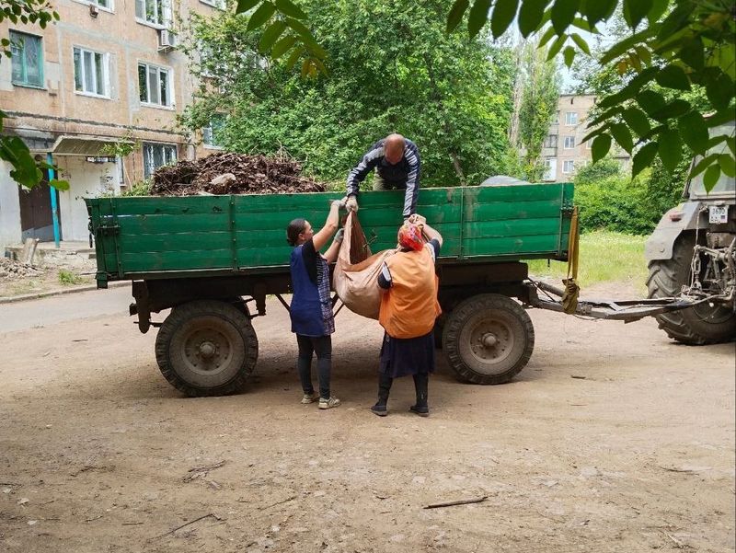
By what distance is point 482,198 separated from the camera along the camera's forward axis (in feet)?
20.1

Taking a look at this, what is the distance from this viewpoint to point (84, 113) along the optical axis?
18469 millimetres

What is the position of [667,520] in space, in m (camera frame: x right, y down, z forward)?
(1.46, 1.19, 3.21)

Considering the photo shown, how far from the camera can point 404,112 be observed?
49.5ft

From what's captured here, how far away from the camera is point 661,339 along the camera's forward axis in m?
8.07

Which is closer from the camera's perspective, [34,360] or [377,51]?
[34,360]

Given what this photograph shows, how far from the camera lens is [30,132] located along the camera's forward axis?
55.0 feet

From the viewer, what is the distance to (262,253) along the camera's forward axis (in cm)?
596

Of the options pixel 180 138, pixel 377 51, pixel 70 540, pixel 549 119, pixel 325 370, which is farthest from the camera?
pixel 180 138

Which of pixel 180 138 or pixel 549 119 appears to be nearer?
pixel 549 119

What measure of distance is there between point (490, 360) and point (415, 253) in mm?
1629

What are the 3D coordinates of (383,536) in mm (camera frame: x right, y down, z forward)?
(76, 1311, 3309)

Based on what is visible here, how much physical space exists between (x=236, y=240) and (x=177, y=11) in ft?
46.8

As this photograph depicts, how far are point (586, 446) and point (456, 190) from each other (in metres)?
2.73

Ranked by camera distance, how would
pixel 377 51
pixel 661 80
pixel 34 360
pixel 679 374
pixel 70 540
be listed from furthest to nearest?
pixel 377 51, pixel 34 360, pixel 679 374, pixel 70 540, pixel 661 80

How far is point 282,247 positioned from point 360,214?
2.53 feet

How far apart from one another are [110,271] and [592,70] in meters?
4.67

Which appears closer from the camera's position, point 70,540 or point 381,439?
point 70,540

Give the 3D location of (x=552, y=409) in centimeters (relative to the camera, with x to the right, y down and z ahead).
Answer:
(149, 108, 530)

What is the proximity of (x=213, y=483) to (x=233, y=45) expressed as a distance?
1448 cm

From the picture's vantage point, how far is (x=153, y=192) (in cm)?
672

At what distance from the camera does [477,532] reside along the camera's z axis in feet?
10.7

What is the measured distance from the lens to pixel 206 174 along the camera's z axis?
264 inches
